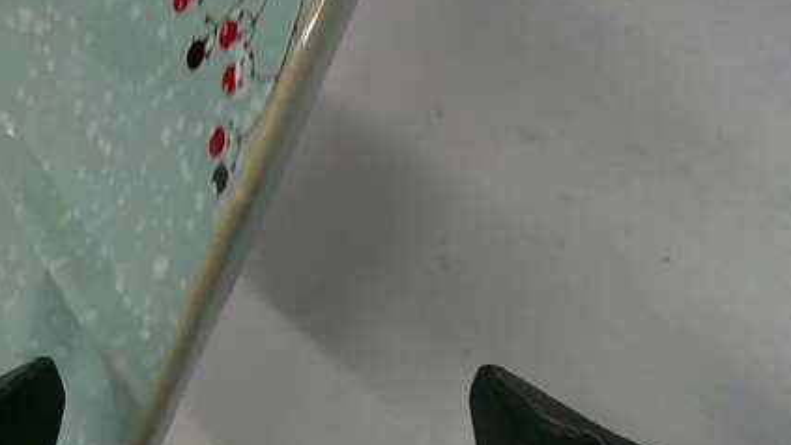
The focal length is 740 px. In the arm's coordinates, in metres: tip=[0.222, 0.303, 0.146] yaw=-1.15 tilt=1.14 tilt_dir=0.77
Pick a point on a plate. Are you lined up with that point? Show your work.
Plate: pixel (71, 159)
Where the gripper would land if it went straight down: (264, 382)
Error right in the picture ≈ -0.028 m
Error up in the picture ≈ 0.044 m
Picture right, in the arm's axes = (cos(yaw), sin(yaw)) = (cos(-1.15), sin(-1.15)) = (0.408, -0.913)
Picture up, in the arm's axes = (-sin(yaw), cos(yaw)) = (0.913, 0.408)
Move = error right * picture right + error up * picture up = -0.028 * (0.408, -0.913) + 0.044 * (0.913, 0.408) = (0.029, 0.044) m
Target = tip + move = (0.222, 0.303) + (0.029, 0.044) = (0.251, 0.347) m
Length of the move = sqrt(0.029^2 + 0.044^2) = 0.053 m
Lined up (within 0.02 m)? 0.053 >= 0.02, so no
